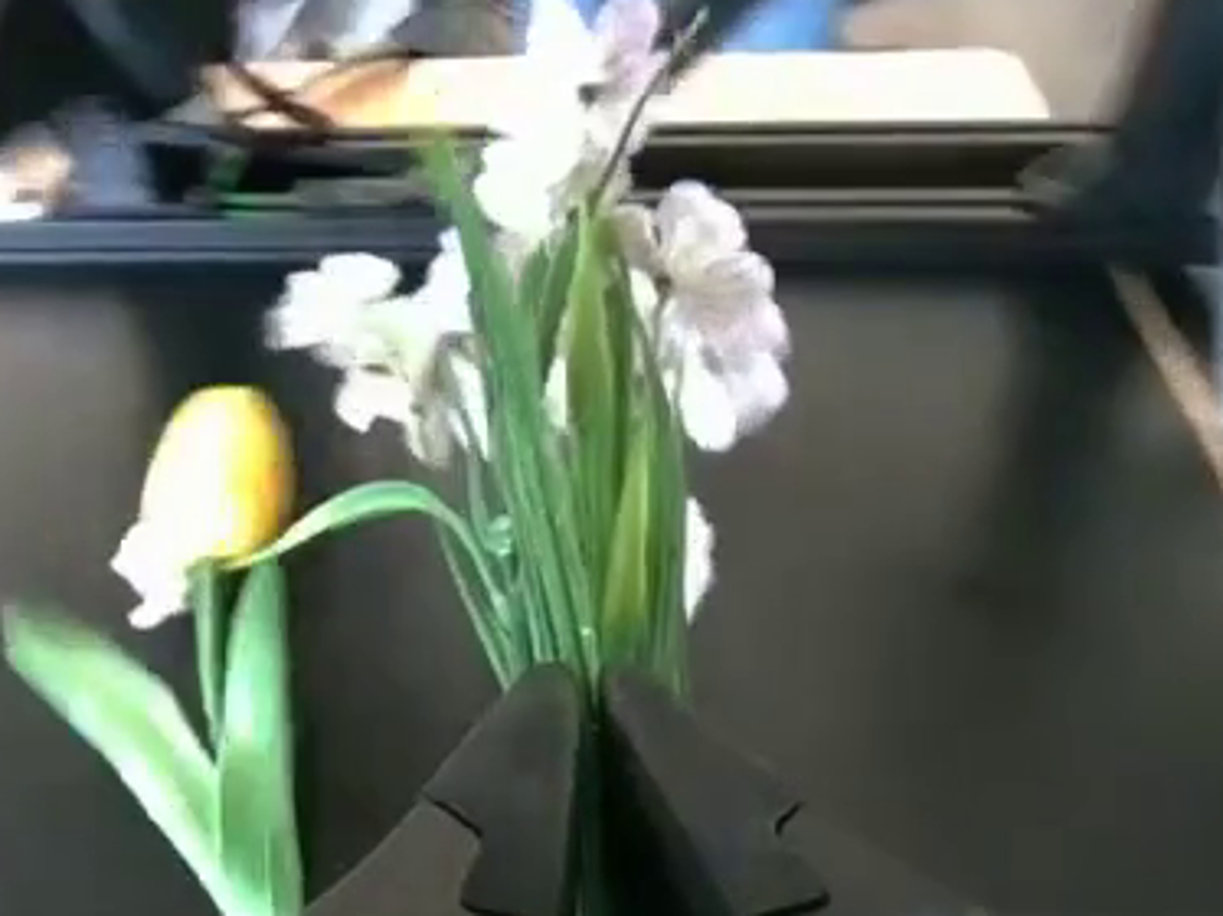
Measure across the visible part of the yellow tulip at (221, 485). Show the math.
Actual span ≈ 6.7 cm
Opposite edges: (173, 614), (257, 391)
Span in the image = sqrt((257 - 173)^2 + (614 - 391)^2) = 238 px
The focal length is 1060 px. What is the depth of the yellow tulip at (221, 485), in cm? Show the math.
Depth = focal length * actual span / span in the image = 1060 * 6.7 / 238 = 29.8 cm
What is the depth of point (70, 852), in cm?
23.6
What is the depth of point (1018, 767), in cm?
23.8
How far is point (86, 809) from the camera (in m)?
0.244
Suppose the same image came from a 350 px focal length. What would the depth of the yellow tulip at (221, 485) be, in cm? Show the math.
Depth = focal length * actual span / span in the image = 350 * 6.7 / 238 = 9.9 cm
